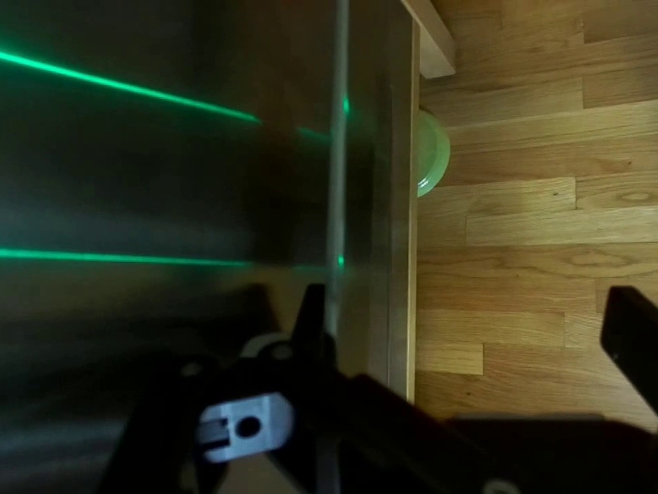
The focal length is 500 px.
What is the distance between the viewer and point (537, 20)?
2.913ft

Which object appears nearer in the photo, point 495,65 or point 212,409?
point 212,409

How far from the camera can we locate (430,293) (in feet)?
3.076

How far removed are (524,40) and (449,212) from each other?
0.340 meters

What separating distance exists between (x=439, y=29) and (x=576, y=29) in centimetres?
24.5

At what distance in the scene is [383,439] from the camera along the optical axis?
8.2 centimetres

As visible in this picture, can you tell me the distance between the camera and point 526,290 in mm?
853

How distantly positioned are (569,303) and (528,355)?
0.372 feet

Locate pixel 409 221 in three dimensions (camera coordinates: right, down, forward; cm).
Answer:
(10.9, -3.4, 67.1)

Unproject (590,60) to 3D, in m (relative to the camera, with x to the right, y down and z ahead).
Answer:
(0.452, -0.324, 0.836)

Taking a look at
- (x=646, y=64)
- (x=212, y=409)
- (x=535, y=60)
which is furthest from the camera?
(x=535, y=60)

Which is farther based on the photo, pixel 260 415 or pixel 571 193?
pixel 571 193

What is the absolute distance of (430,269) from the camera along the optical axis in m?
0.944

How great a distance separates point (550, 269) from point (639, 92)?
32.6 cm

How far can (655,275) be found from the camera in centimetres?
75.7

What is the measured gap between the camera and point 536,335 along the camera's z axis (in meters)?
0.837

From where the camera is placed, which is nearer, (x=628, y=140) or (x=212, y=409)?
(x=212, y=409)

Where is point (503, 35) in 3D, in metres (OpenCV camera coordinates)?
(0.325, -0.395, 0.916)

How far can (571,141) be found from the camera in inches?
33.02

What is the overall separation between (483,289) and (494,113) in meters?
0.327

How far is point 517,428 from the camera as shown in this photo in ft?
0.302

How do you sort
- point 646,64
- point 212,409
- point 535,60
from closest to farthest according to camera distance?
point 212,409
point 646,64
point 535,60

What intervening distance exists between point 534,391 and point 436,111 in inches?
21.54
